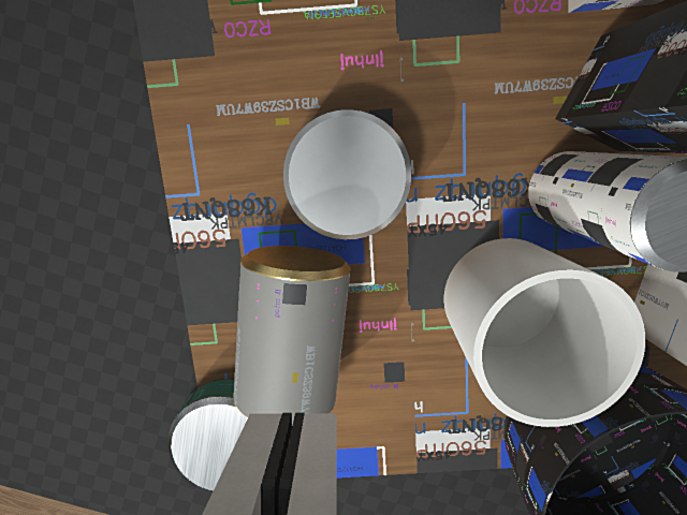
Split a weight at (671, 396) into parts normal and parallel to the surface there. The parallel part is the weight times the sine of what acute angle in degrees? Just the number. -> 87
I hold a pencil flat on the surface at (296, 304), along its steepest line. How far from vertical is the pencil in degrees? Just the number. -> 82
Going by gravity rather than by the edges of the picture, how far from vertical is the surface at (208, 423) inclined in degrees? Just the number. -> 90
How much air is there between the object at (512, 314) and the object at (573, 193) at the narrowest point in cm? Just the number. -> 1.6
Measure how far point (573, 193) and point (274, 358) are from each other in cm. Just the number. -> 20.5
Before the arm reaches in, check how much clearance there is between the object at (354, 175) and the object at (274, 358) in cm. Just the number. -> 1.4
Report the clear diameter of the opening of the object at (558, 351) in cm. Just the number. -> 8.8
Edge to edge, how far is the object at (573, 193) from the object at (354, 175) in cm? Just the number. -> 8.8
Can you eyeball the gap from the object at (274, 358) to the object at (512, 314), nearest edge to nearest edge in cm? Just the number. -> 7.4
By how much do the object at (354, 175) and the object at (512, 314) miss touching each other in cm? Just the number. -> 6.4
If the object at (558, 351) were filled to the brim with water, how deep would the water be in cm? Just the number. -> 9.4
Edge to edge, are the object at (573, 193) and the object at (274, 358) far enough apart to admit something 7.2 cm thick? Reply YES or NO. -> YES
